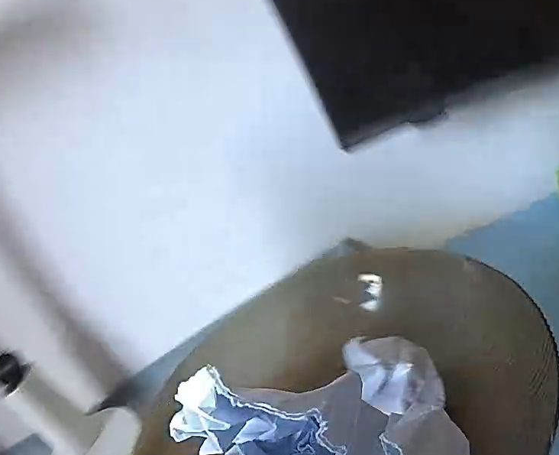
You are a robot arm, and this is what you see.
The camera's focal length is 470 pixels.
### Camera-wise, point (143, 236) or point (350, 394), which is closer?
Point (350, 394) is in front.

### Roughly how far is point (30, 143) from point (350, 394) in the actual scene?
It's about 37.8 centimeters.

### which is deeper point (487, 312) or point (393, 332)
The more distant is point (393, 332).

### Point (516, 310) — depth?
23.6 centimeters or so.

